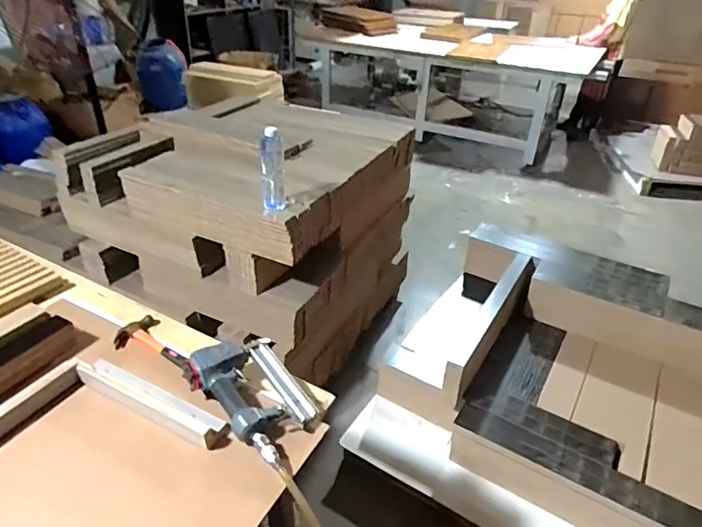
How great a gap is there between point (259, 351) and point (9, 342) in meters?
0.506

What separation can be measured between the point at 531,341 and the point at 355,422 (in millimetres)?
741

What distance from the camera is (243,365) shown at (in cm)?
96.8

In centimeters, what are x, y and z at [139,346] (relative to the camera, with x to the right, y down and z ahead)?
(-45.5, 17.8, 107.6)

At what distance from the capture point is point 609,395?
5.482 ft

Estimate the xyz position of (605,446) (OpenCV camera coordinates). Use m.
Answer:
(0.773, 0.556, 1.523)

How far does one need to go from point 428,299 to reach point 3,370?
6.638 feet

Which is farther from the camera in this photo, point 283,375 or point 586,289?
point 586,289

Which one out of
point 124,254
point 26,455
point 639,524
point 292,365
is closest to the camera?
point 26,455

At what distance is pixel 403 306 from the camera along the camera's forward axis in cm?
253.2

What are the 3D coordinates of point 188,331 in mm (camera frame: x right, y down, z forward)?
(-370, 155, 1138)

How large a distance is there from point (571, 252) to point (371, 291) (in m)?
0.891

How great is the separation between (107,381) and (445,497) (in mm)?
1091

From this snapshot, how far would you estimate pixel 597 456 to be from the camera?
1.485 meters

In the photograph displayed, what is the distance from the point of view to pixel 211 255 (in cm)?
164.3

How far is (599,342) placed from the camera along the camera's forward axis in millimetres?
1850

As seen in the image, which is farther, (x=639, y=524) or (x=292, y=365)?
(x=292, y=365)

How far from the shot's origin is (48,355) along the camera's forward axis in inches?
39.73

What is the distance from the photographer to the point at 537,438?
1.537 meters

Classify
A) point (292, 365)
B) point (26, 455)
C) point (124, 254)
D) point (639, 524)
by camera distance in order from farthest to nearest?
point (124, 254) → point (292, 365) → point (639, 524) → point (26, 455)

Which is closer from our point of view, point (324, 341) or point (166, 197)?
point (166, 197)

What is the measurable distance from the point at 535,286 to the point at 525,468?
74.5cm

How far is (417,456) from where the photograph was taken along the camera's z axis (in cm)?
166.2
